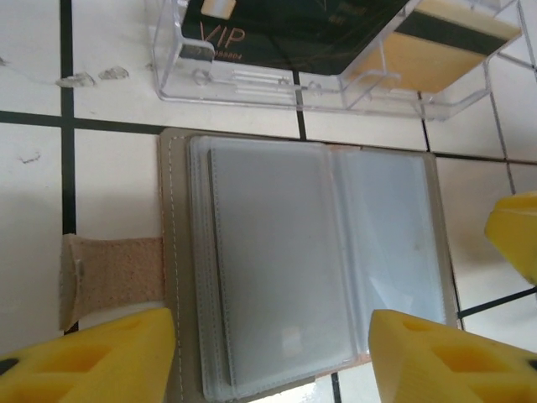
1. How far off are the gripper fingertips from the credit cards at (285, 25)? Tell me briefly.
The Euclidean distance from the gripper fingertips to the credit cards at (285, 25) is 4.5 inches.
